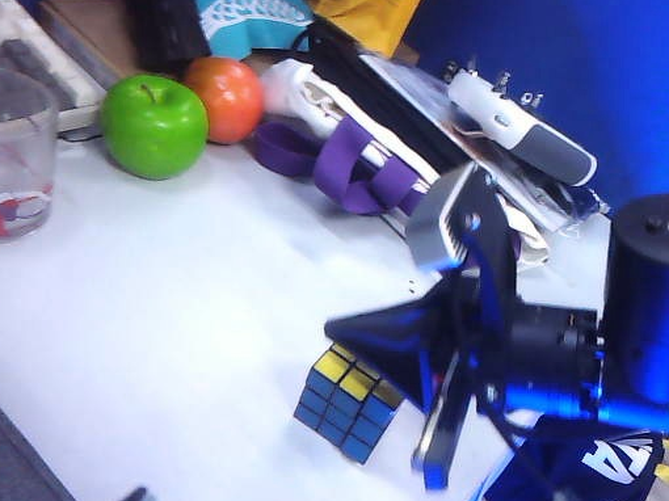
With 70 centimetres more along my pointing direction, would I still be short of the green apple? -> No.
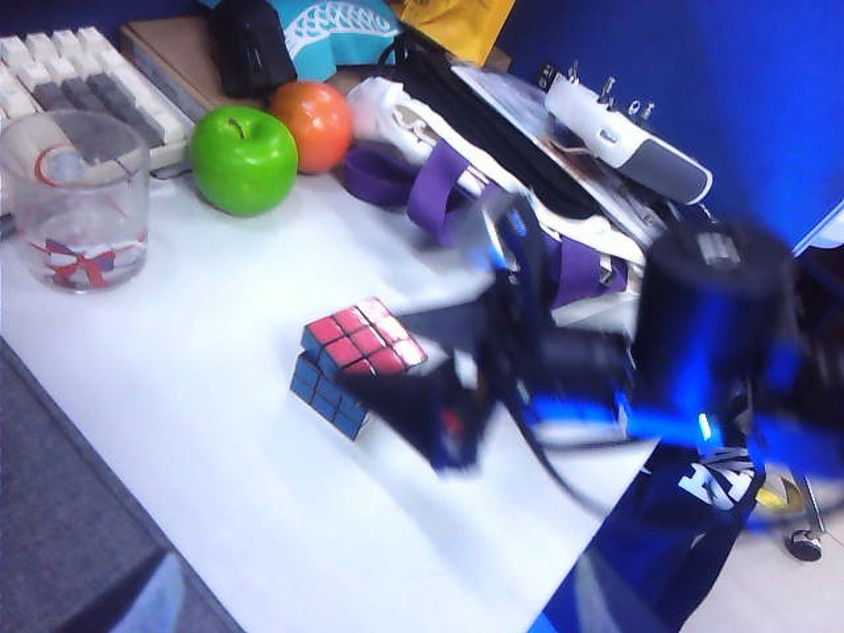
With 80 centimetres more along my pointing direction, would I still be short of the green apple? -> No.
